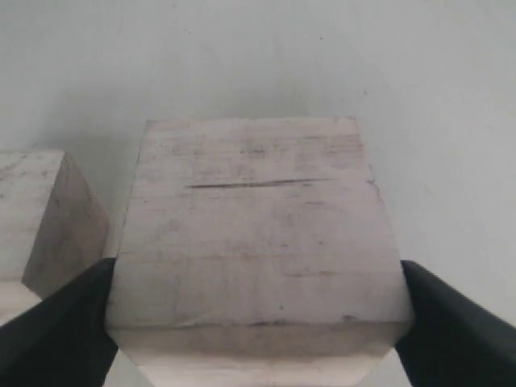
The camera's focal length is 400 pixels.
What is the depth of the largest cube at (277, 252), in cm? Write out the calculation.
Actual span ≈ 7.5 cm
Endpoints: (118, 254), (397, 251)
Span in the image = √((397 - 118)² + (254 - 251)²) = 279 px
Depth = focal length × actual span / span in the image = 400 × 7.5 / 279 = 10.8 cm
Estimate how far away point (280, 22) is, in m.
0.33
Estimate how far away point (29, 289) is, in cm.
13.4
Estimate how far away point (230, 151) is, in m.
0.13
